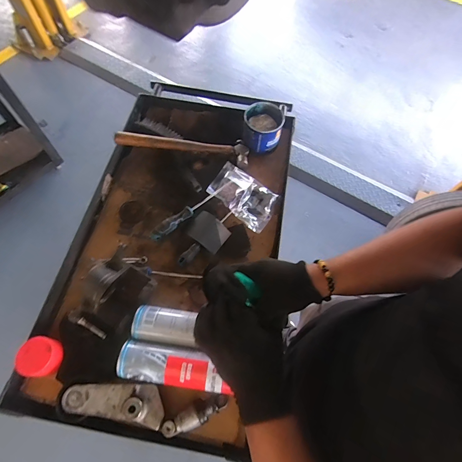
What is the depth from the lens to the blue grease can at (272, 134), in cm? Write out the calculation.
Opposite edges: (263, 101), (263, 154)
True size parallel to the image plane ≈ 14.3 cm
Size in pixels = 154 - 101 = 53 px
Focal length ≈ 290 px
Depth = focal length · true size / size in pixels = 290 · 14.3 / 53 = 78.2 cm
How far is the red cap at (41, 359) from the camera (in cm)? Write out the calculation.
Opposite edges: (15, 356), (63, 356)
True size parallel to the image plane ≈ 9.0 cm
Size in pixels = 63 - 15 = 48 px
Depth = focal length · true size / size in pixels = 290 · 9.0 / 48 = 54.4 cm
